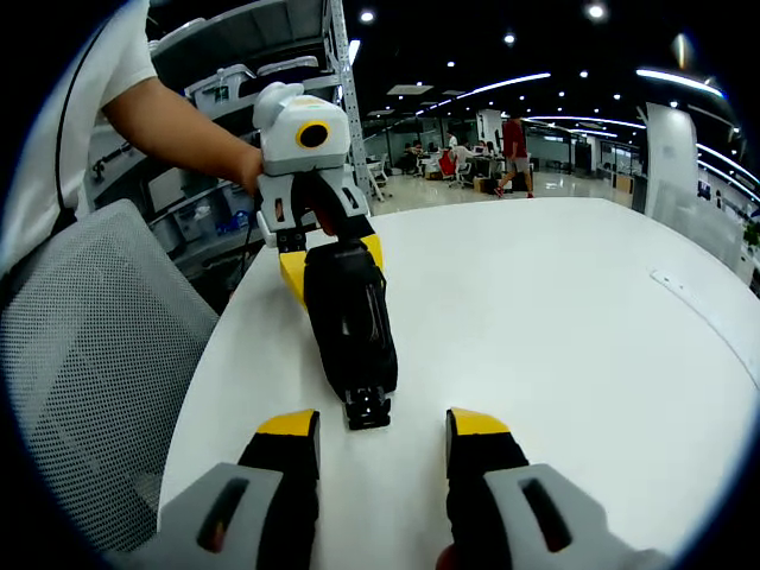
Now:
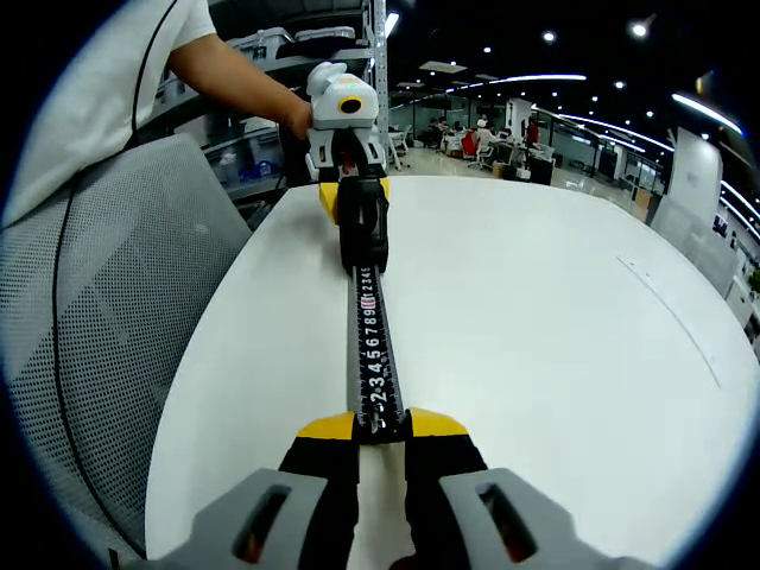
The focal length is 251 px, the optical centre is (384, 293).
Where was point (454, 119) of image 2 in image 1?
[427, 141]
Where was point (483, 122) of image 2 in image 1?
[455, 140]
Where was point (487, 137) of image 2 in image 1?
[463, 153]
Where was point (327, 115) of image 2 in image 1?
[282, 153]
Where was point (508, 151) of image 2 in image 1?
[487, 164]
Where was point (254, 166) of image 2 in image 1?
[231, 218]
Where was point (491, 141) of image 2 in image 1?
[467, 157]
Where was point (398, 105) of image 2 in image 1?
[371, 135]
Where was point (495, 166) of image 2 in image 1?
[476, 182]
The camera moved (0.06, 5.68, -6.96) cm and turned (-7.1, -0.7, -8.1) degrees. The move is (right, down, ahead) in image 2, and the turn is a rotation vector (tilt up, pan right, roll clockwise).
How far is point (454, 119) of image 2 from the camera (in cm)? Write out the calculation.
In image 1: (427, 141)
Lens distortion: too large to triangulate
Depth by eye ≈ 480.0 cm
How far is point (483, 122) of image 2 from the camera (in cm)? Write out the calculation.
In image 1: (455, 140)
Lens distortion: too large to triangulate
Depth by eye ≈ 404.1 cm
